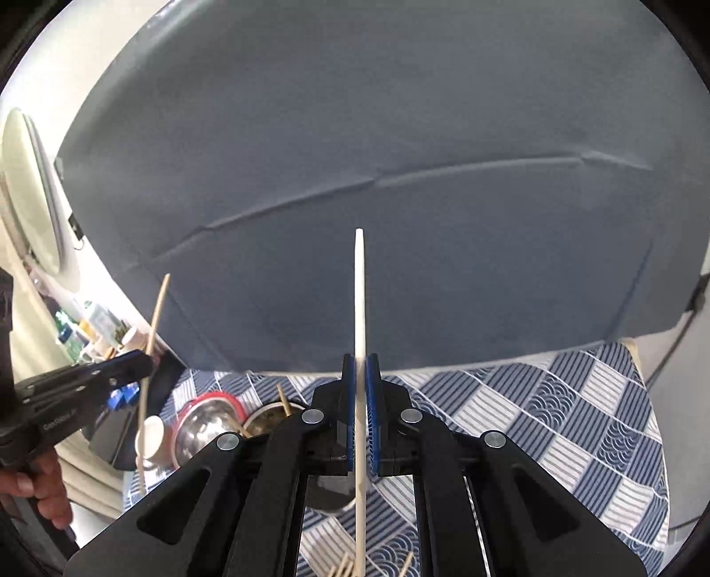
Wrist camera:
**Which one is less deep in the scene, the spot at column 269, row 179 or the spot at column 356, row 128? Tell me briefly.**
Should be the spot at column 356, row 128.

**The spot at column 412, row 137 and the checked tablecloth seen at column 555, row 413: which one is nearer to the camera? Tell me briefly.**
Going with the spot at column 412, row 137.

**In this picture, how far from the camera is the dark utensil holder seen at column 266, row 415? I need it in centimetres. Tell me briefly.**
Looks like 27.3 cm.

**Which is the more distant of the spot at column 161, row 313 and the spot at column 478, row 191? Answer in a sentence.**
It would be the spot at column 161, row 313.

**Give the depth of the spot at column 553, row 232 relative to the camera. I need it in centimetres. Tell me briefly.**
23.1 cm.

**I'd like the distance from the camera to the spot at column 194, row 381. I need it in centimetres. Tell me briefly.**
Roughly 56.5 cm from the viewpoint.

